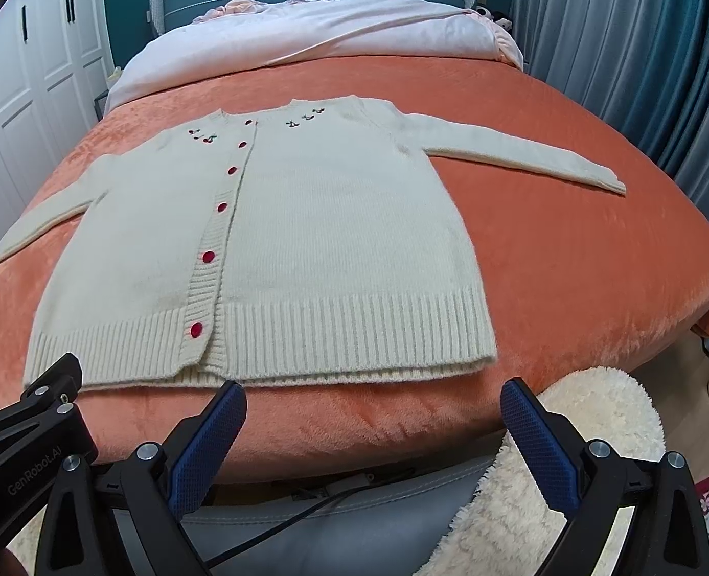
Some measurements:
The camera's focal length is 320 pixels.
Input: What's the camera's distance to the cardigan at pixel x=320, y=238 (centimetres)?
Output: 28.4
Input: camera to the spot at x=444, y=210 distance pls
Give it in centimetres.
Output: 30.5
Input: Quick one: depth of the spot at x=547, y=158 (centimetres)?
Output: 43.2
Input: Distance from camera: which is greater, the spot at x=360, y=199 or the spot at x=173, y=72?
Output: spot at x=173, y=72
Input: What is the depth value of the spot at x=202, y=230 (centimetres)?
Output: 29.1
